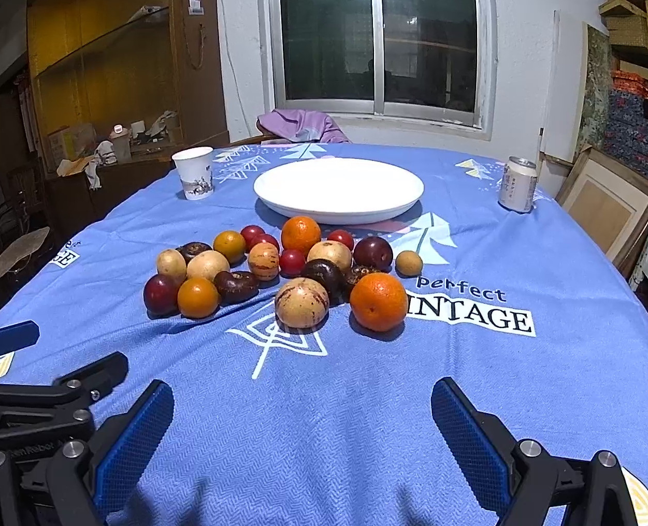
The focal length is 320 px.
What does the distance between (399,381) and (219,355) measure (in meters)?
0.137

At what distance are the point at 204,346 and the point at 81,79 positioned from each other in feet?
7.061

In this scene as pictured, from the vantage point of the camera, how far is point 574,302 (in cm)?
28.0

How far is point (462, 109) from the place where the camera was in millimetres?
1447

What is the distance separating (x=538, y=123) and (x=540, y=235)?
1.317 m

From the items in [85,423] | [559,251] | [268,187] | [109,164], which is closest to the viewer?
[85,423]

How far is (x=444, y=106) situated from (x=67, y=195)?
2.074m

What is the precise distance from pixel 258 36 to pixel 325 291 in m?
1.612

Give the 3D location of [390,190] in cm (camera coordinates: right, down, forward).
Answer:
(10.9, -12.0, 51.0)

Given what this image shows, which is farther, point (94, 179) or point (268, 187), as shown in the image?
point (94, 179)

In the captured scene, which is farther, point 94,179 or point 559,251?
point 94,179

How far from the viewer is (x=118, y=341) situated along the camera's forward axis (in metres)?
0.234

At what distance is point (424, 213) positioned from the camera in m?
0.462

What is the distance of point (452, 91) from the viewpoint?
140.8cm

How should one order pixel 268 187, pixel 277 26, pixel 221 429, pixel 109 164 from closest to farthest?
1. pixel 221 429
2. pixel 268 187
3. pixel 109 164
4. pixel 277 26

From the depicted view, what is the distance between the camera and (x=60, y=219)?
138.8 cm

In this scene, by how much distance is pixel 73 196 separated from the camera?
129.0 cm

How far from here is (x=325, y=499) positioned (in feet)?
0.442

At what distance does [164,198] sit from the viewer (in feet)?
1.763

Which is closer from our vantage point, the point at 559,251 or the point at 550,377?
the point at 550,377

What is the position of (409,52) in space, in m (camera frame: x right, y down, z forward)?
(0.453, -1.095, 1.347)

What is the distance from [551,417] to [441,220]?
321 mm

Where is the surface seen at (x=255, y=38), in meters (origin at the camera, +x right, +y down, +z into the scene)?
(-0.323, -1.165, 1.311)
